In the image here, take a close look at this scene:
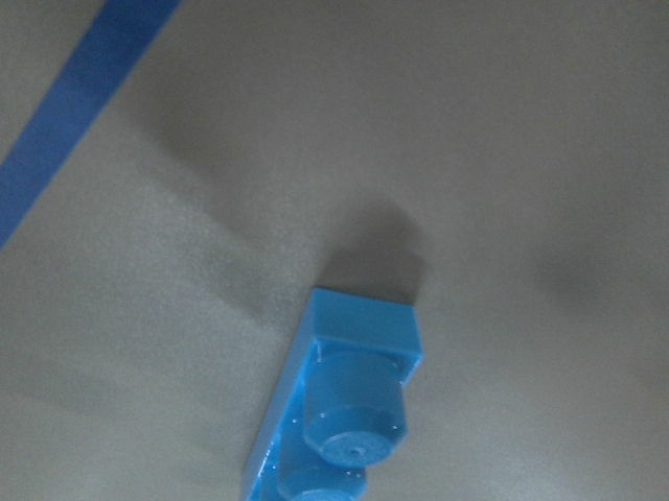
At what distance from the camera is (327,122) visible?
0.110 m

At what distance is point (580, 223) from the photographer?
0.132 metres

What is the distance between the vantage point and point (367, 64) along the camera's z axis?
10.1cm

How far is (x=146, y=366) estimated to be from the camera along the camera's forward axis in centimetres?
16.8

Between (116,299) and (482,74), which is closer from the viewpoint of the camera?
(482,74)

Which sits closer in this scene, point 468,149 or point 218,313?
point 468,149

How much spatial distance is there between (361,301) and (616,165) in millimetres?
76

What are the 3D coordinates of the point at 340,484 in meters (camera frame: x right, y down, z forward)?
(0.002, 0.068, 0.142)

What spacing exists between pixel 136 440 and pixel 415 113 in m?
0.176

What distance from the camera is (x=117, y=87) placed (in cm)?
10.3

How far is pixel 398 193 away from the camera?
123 millimetres

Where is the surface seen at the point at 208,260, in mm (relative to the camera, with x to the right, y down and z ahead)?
(-35, 2, 136)

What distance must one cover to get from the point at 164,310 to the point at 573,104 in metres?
0.124

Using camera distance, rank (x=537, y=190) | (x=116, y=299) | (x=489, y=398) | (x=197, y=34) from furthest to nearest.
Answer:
(x=489, y=398) → (x=116, y=299) → (x=537, y=190) → (x=197, y=34)

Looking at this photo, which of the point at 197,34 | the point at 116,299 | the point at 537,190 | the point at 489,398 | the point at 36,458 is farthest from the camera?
the point at 36,458

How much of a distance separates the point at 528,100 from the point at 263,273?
82 millimetres

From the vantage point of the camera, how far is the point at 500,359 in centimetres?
17.3

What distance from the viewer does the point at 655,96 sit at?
0.355 feet

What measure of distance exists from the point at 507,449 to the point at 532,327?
86 mm

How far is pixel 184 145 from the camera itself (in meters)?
0.112

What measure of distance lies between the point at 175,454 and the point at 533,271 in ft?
0.548

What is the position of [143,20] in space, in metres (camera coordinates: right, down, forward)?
(-0.037, -0.045, 0.094)

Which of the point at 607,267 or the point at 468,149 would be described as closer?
the point at 468,149
